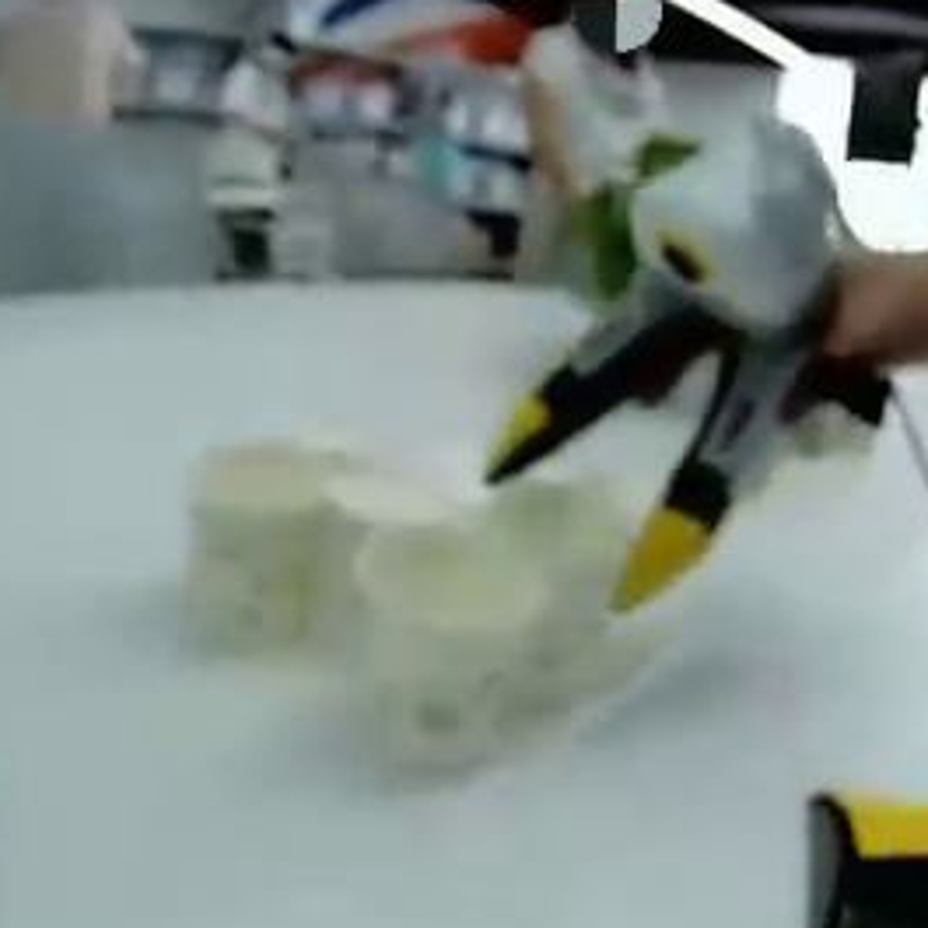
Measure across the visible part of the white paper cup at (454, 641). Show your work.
Real size ≈ 10.2 cm
Edge pixels: (446, 528), (463, 765)
Size in pixels = √((463 - 446)² + (765 - 528)²) = 238 px
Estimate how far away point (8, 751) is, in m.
0.269
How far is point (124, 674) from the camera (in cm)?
32.5
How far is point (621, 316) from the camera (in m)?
0.322
